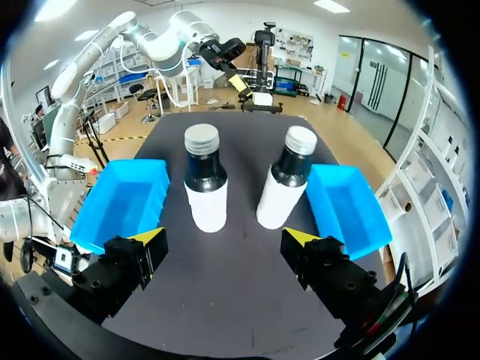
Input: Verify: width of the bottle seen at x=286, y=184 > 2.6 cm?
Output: Yes
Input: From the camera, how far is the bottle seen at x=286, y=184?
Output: 21.3 cm
